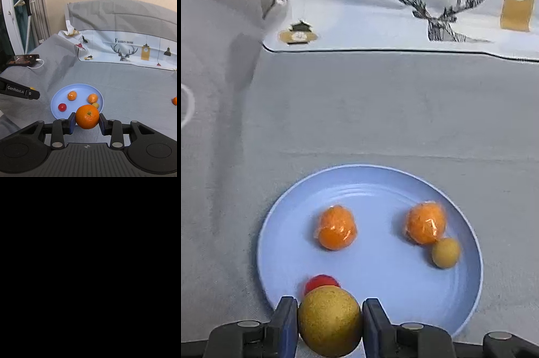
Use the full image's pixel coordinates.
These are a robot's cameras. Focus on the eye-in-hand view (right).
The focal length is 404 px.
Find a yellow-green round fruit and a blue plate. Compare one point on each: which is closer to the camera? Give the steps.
Yellow-green round fruit: pixel (329, 322), depth ≈ 13.0 cm
Blue plate: pixel (471, 282), depth ≈ 34.6 cm
Compare the depths: 13.0 < 34.6
Closer to the camera: yellow-green round fruit
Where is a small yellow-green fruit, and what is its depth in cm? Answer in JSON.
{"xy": [447, 253], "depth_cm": 35.7}
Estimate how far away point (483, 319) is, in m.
0.345
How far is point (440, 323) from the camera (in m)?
0.331
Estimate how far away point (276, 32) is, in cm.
58.6
